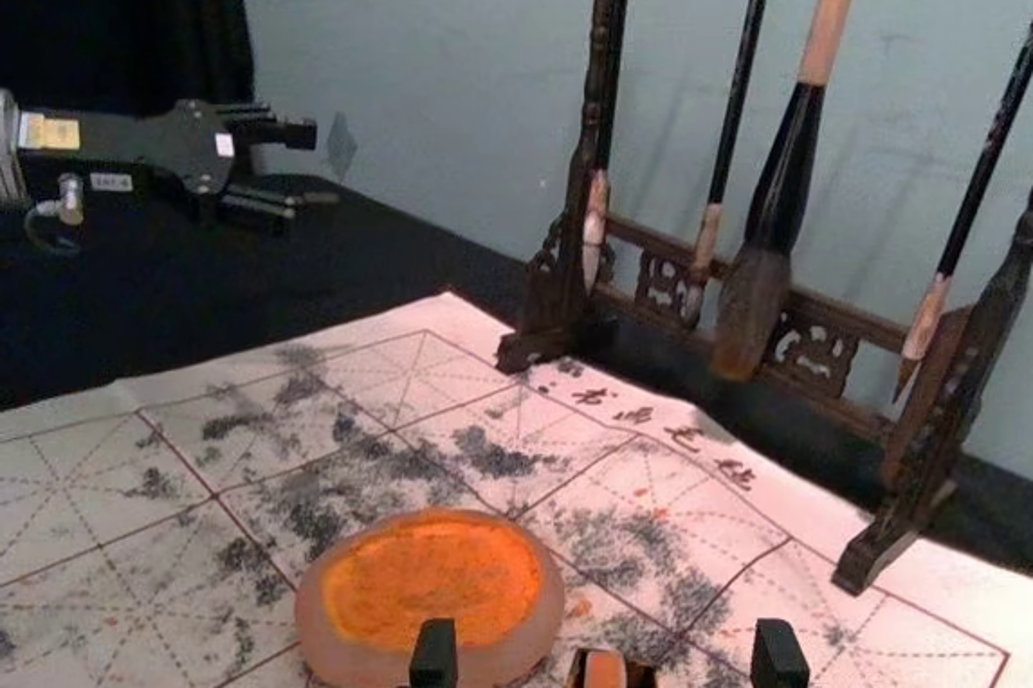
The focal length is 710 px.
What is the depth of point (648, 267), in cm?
42.4
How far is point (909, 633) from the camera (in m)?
0.302
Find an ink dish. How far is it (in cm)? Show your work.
Location: (437, 595)
Endpoints: (297, 595), (563, 611)
Span in the image = √((563 - 297)² + (611 - 595)²) = 266 px
Physical span ≈ 10.3 cm
Distance = focal length · physical span / span in the image = 710 · 10.3 / 266 = 27.5 cm
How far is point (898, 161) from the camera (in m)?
0.419
